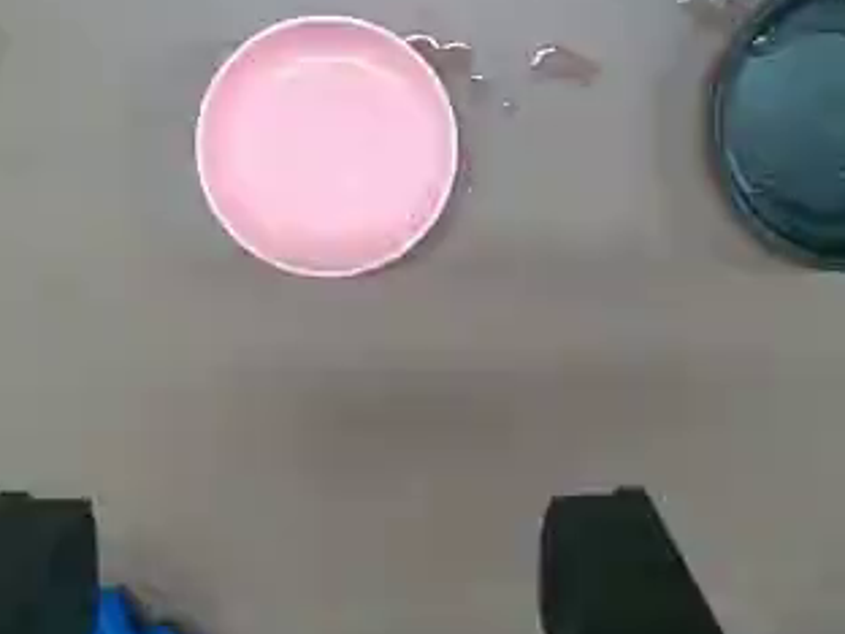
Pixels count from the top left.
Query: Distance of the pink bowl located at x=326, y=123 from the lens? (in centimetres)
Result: I'd estimate 58.1 centimetres.
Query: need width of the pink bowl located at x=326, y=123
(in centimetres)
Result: Around 13.7 centimetres across.
